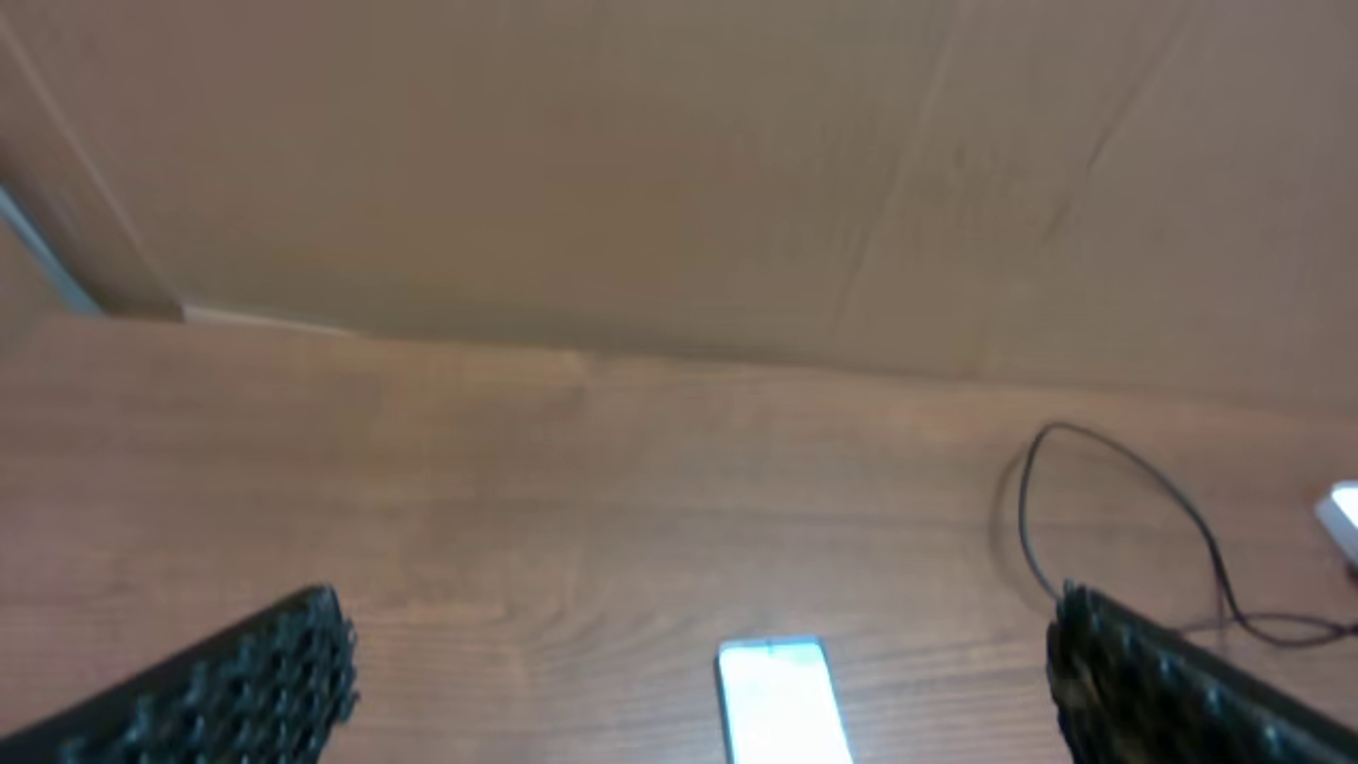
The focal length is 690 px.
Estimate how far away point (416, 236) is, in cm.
58.2
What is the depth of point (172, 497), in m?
0.514
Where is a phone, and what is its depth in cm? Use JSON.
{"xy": [779, 712], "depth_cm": 44.3}
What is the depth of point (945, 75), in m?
0.454
